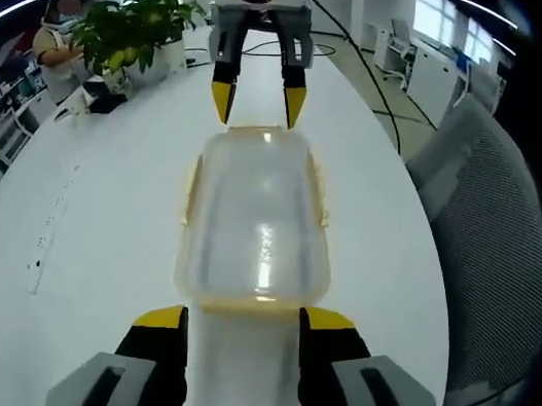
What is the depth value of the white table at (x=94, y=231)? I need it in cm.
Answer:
22 cm
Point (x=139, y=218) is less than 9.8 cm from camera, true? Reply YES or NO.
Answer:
NO
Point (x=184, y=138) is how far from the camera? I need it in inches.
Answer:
13 in
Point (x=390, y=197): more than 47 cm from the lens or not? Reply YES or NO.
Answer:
NO
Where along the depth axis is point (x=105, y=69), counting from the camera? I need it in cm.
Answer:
41 cm
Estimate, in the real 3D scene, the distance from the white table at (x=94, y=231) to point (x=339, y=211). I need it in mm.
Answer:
326 mm
